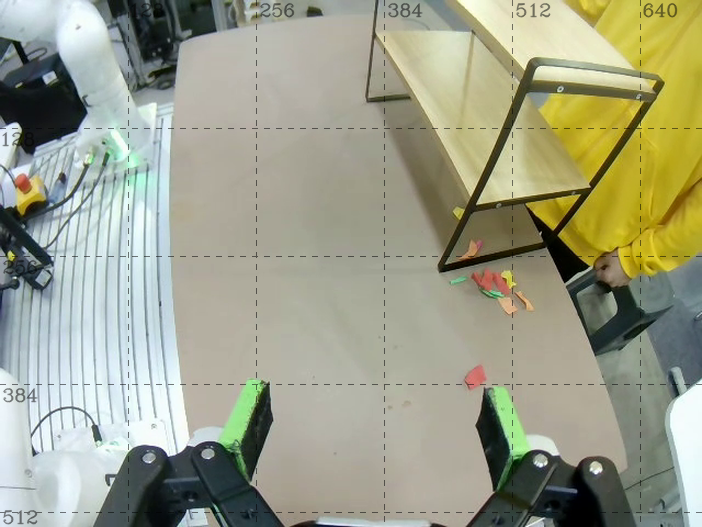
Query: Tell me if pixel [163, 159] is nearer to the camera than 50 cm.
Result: no
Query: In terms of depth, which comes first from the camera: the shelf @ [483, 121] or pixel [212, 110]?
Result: the shelf @ [483, 121]
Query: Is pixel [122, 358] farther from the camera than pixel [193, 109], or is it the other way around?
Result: pixel [193, 109]
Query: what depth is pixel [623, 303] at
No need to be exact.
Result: 73 cm
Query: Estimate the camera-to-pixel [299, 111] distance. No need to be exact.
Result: 74 cm
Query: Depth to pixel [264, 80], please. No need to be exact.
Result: 81 cm
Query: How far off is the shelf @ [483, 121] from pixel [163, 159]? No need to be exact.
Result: 78 cm
